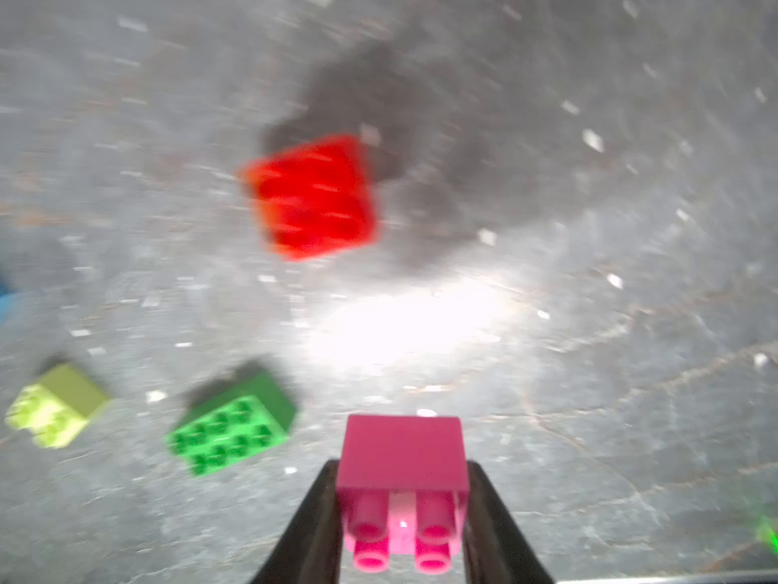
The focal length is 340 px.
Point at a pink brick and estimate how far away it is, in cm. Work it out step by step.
Location: (403, 474)
Edges: (338, 492), (468, 495)
Apparent size = sqrt((468 - 338)^2 + (495 - 492)^2) = 130 px
Actual size ≈ 3.1 cm
Distance = focal length * actual size / apparent size = 340 * 3.1 / 130 = 8.1 cm
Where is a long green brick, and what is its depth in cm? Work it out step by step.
Location: (240, 424)
Edges: (181, 457), (287, 398)
Apparent size = sqrt((287 - 181)^2 + (457 - 398)^2) = 121 px
Actual size ≈ 6.7 cm
Distance = focal length * actual size / apparent size = 340 * 6.7 / 121 = 18.8 cm
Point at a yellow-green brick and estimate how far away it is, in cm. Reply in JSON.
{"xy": [55, 406], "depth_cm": 18.4}
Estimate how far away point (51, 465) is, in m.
0.24
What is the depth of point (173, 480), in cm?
22.9
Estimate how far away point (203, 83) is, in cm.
13.3
